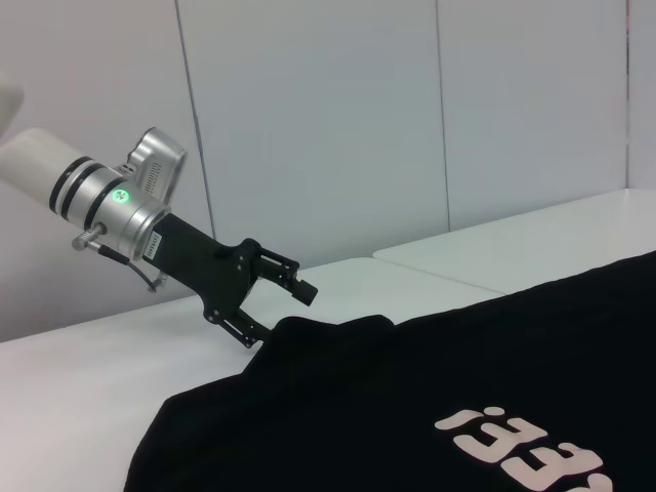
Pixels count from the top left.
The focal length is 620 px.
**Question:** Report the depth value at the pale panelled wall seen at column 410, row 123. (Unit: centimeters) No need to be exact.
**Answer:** 98 cm

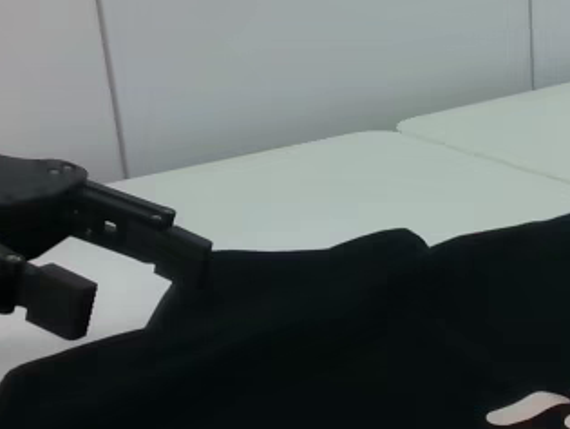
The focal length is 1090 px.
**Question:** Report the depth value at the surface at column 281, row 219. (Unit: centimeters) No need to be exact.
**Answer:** 70 cm

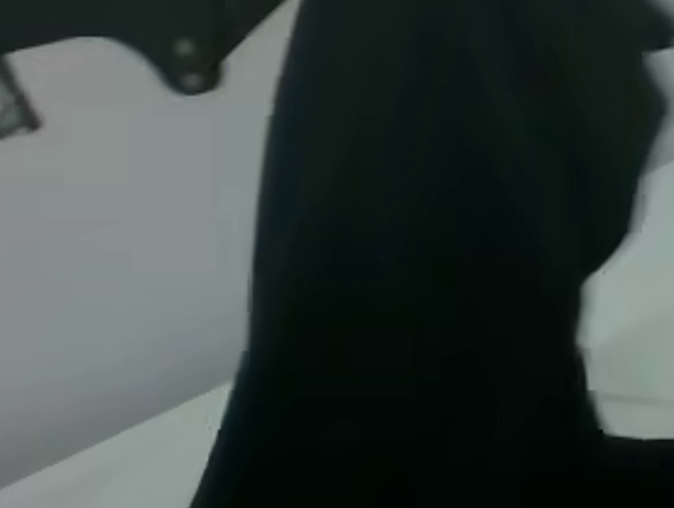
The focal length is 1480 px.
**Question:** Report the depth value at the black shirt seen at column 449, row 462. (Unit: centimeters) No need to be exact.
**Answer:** 50 cm

